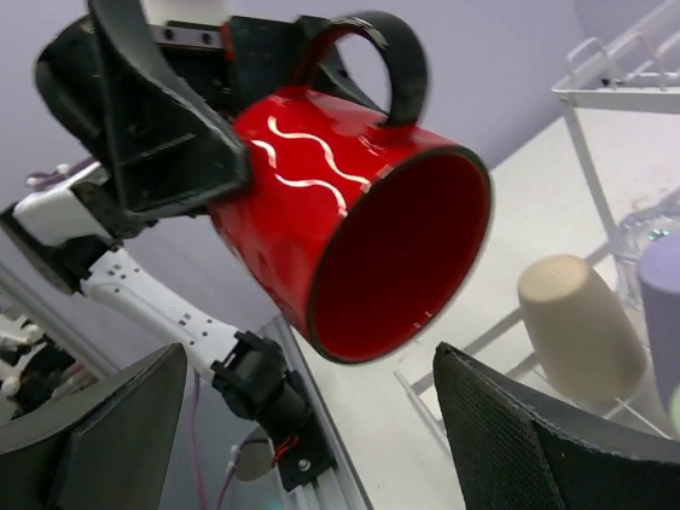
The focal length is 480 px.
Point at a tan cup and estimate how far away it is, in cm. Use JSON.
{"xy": [580, 325], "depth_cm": 34.1}
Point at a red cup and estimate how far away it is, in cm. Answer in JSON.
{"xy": [338, 216], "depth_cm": 13.5}
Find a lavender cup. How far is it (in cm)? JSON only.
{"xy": [666, 288], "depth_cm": 26.5}
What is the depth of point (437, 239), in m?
0.192
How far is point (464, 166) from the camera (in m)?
0.161
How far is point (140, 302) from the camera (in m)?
0.556
